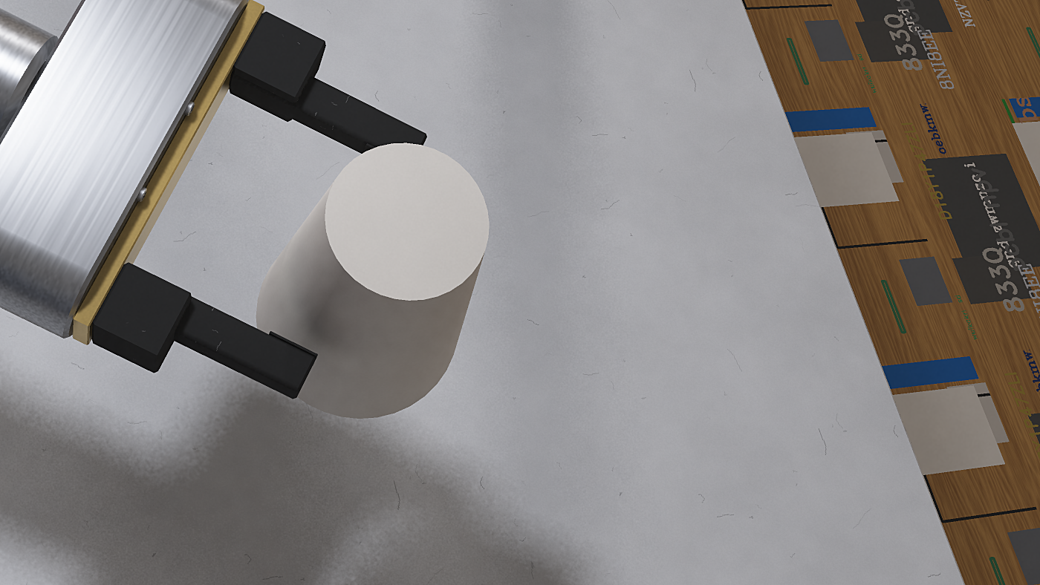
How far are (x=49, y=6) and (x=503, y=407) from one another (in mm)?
296

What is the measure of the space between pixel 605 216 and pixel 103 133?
396 mm

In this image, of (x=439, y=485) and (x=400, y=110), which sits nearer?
(x=439, y=485)

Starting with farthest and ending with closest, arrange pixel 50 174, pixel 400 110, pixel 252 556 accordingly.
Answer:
pixel 400 110, pixel 252 556, pixel 50 174

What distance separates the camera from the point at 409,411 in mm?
927

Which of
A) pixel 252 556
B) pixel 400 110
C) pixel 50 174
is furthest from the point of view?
pixel 400 110

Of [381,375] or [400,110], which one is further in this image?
[400,110]

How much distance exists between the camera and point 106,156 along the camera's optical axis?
659mm

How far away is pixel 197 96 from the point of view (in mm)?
679

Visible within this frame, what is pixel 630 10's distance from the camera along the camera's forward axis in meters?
1.09

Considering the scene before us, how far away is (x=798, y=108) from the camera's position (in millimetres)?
1977

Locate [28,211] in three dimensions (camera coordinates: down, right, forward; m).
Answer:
(-0.026, -0.156, 0.648)

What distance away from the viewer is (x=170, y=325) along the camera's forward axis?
0.66m

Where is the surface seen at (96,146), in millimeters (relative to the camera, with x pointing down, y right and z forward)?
(-47, -136, 659)

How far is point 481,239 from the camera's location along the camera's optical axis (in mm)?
638

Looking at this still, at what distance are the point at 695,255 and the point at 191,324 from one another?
40.6cm

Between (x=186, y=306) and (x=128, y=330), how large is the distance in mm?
20

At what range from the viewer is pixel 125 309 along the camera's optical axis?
2.143 feet

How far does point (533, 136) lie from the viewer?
1.03 metres

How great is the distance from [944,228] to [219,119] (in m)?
1.11

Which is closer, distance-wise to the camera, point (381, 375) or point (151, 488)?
point (381, 375)

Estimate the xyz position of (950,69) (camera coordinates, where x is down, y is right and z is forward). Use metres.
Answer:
(-0.225, 0.433, 2.060)

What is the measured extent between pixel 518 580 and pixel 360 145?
0.27 m
